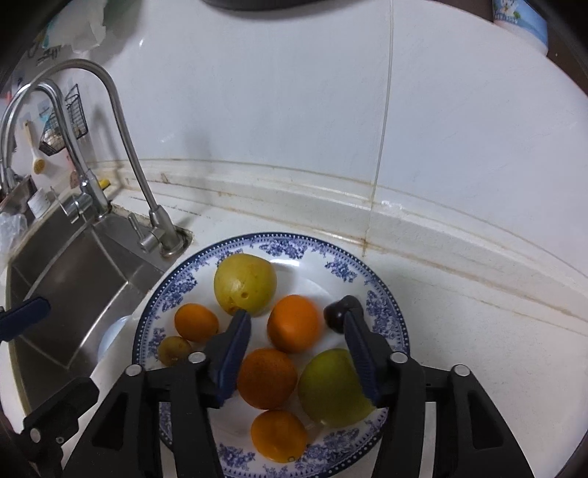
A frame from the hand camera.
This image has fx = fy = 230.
Measured from the camera, the point at [386, 383] is 67 mm away.
distance from the point at [395, 251] to the point at [221, 213] is roughly 216 mm
The picture puts the point at [434, 260] at a depth of 205 mm.
When the point at [395, 251] and the point at [275, 76] are compared by camera distance, the farther is the point at [395, 251].
